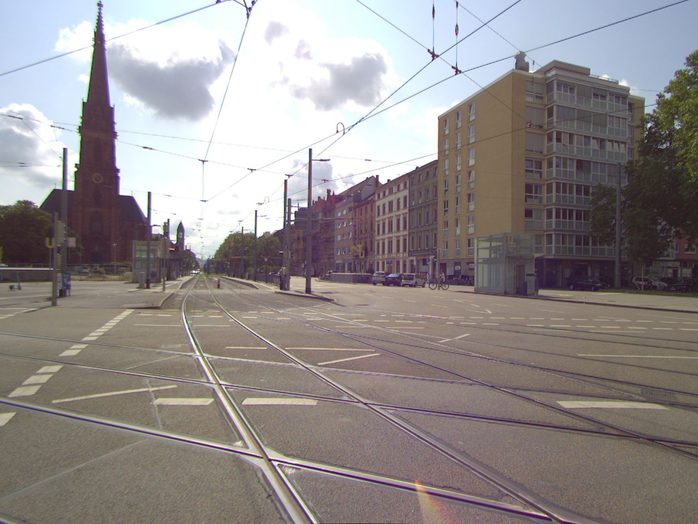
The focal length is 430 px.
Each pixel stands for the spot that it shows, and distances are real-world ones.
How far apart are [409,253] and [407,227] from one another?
426cm

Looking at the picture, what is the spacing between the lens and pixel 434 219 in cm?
6077

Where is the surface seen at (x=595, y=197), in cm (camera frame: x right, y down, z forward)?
(2446, -614, 4172)

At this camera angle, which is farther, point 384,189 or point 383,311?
point 384,189

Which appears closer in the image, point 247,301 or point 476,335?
point 476,335

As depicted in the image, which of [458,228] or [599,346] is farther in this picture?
[458,228]

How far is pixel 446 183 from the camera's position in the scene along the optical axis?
190 ft

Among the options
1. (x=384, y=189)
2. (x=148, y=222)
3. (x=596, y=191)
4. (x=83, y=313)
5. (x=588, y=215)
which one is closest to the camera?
(x=83, y=313)

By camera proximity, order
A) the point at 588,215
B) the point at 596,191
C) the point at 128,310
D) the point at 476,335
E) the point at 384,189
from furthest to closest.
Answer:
the point at 384,189 → the point at 588,215 → the point at 596,191 → the point at 128,310 → the point at 476,335

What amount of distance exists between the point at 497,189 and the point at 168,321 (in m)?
42.8

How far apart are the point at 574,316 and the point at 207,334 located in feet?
38.5

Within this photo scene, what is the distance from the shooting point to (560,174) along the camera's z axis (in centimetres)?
4659

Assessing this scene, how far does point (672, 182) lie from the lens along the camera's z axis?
41.8m

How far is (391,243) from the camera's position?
2937 inches

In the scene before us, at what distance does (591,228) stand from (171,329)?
131ft

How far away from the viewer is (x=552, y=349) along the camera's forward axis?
323 inches

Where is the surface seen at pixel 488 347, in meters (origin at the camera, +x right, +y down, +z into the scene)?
(2.75, 1.62, 8.34)

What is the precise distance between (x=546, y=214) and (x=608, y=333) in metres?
44.1

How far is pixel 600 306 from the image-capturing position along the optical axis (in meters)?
19.2

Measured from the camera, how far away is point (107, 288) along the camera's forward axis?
90.3ft

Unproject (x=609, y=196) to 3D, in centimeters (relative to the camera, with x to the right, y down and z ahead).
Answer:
(2432, -584, 3924)

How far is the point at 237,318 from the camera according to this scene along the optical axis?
13.4 m

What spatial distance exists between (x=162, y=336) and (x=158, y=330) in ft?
3.53
